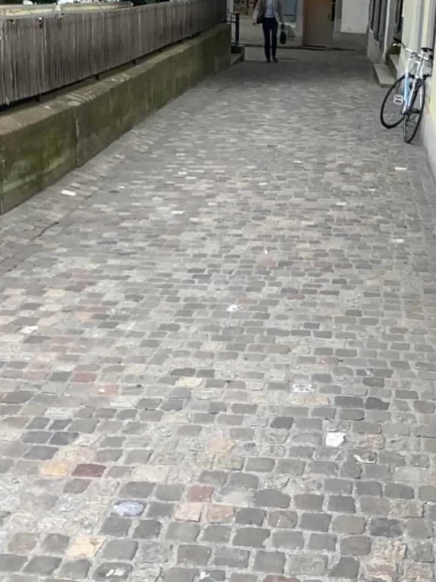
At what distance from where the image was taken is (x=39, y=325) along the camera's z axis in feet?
13.8

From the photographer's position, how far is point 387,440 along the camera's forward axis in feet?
10.3

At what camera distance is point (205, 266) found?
16.4 ft

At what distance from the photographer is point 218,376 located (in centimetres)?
369

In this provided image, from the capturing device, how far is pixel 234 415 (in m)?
3.37

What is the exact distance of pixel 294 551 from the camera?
257cm

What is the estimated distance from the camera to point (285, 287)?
4.68 m

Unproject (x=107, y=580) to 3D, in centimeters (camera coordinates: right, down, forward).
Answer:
(-28, 75, 246)

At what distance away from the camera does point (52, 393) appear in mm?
3557

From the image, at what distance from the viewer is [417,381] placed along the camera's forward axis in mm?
3594
